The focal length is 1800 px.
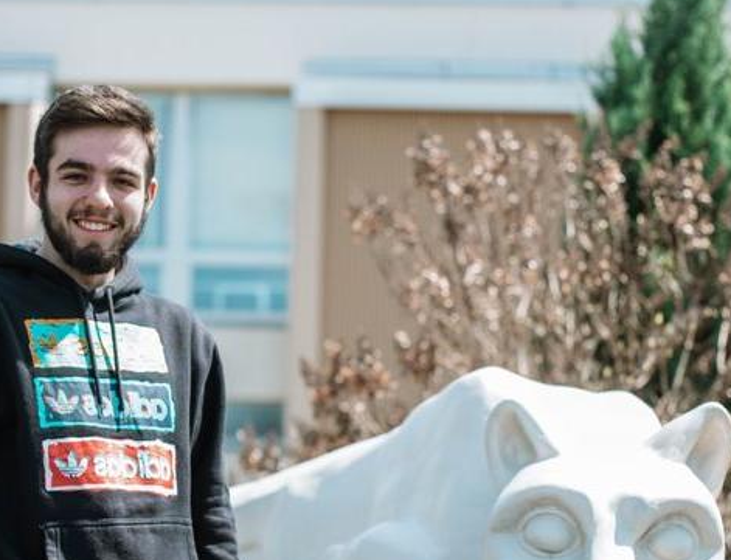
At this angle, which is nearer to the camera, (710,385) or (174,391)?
(174,391)

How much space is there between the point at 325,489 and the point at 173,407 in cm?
137

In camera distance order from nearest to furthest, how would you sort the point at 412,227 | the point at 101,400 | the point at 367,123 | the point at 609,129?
the point at 101,400 < the point at 412,227 < the point at 609,129 < the point at 367,123

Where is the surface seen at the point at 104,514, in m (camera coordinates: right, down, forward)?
(-0.43, 0.38, 2.93)

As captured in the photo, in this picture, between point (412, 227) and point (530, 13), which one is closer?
point (412, 227)

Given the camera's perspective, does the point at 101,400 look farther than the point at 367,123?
No

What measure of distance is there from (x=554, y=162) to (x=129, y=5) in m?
6.41

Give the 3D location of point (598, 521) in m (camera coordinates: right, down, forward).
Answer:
(0.43, 0.45, 3.35)

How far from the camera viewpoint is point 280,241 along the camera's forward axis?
1329 centimetres

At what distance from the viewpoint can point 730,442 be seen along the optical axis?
3652 millimetres

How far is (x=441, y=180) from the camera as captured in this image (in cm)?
702

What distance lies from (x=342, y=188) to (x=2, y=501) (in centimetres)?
991

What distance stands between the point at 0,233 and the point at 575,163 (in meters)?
6.61

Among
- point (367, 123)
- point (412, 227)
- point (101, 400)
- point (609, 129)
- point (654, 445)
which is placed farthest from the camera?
point (367, 123)

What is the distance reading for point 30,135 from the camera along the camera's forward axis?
12.8m

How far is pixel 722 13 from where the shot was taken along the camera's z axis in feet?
30.3

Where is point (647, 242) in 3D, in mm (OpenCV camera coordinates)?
(1149, -151, 7365)

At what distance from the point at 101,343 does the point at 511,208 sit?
13.4ft

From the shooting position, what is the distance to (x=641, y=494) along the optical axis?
3.39 m

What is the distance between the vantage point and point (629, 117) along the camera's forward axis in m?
8.63

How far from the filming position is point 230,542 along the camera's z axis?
330 cm

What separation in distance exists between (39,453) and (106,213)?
0.44m

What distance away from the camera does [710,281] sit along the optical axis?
24.2 feet
